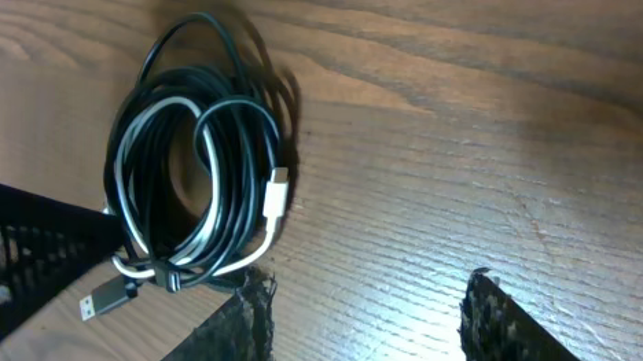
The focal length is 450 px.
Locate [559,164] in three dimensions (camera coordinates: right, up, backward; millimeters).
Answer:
(84, 6, -151)

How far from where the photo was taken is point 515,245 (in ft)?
0.524

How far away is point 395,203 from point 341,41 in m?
0.078

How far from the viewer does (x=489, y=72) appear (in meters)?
0.164

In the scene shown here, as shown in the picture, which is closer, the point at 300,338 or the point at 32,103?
the point at 300,338

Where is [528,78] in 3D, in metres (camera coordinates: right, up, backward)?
(0.076, 0.037, -0.156)

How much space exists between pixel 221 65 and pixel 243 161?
6.4 cm

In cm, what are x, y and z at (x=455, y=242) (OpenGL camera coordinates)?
(5.3, -2.4, -17.3)

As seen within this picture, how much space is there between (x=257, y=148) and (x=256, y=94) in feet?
0.105

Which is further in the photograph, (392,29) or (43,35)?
(43,35)

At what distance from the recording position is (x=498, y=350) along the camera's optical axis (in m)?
0.072

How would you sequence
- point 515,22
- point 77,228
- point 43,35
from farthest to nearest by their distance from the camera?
point 43,35 → point 77,228 → point 515,22

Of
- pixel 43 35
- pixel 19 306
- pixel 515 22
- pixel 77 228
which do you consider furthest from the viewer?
pixel 43 35

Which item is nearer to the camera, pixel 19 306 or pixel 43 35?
pixel 19 306

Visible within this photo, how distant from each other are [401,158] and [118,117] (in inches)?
6.53

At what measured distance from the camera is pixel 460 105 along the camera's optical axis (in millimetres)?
171

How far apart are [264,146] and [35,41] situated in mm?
267

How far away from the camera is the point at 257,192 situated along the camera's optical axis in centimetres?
21.7

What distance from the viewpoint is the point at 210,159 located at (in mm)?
215

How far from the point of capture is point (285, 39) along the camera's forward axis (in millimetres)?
222

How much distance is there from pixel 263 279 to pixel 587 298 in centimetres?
14.6

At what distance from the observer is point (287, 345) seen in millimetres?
221

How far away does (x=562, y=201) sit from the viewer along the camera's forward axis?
0.493 ft
